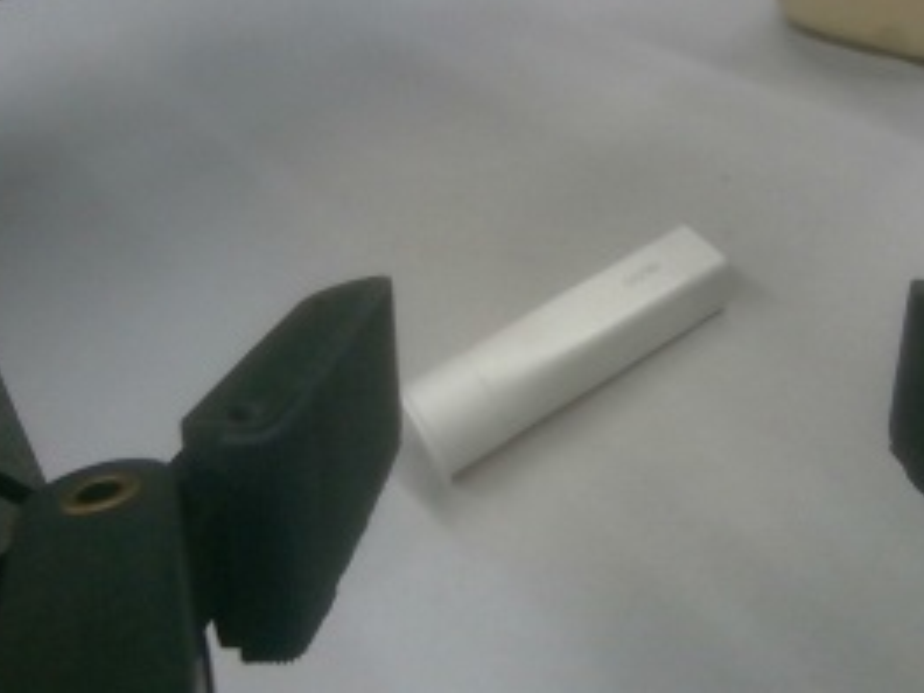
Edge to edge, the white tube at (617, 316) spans 2 centimeters.
